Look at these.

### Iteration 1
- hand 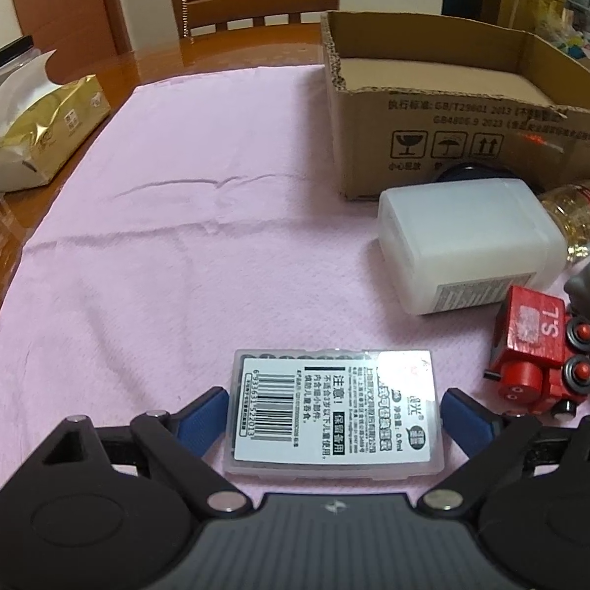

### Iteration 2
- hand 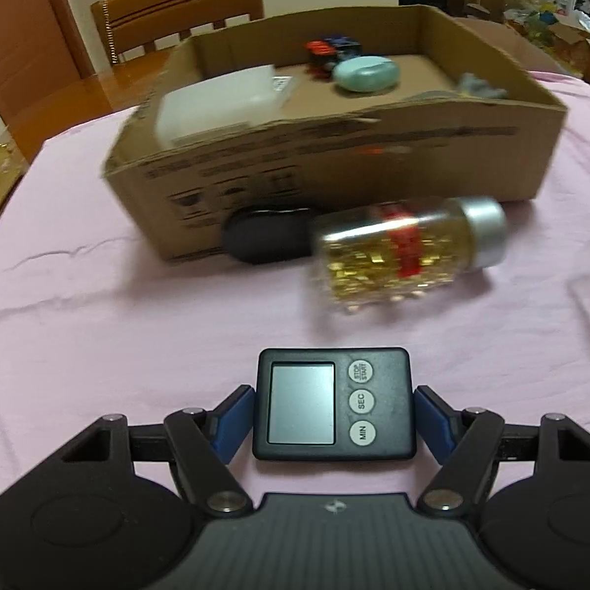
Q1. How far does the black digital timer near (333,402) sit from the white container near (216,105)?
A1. 0.195 m

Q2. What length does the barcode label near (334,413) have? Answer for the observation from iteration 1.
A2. 0.084 m

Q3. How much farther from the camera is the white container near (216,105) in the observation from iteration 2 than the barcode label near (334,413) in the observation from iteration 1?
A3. 0.058 m

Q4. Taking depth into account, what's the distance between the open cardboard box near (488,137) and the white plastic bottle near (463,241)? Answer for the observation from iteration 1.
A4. 0.082 m

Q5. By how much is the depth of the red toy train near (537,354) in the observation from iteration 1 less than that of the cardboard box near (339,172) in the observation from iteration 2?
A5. 0.039 m

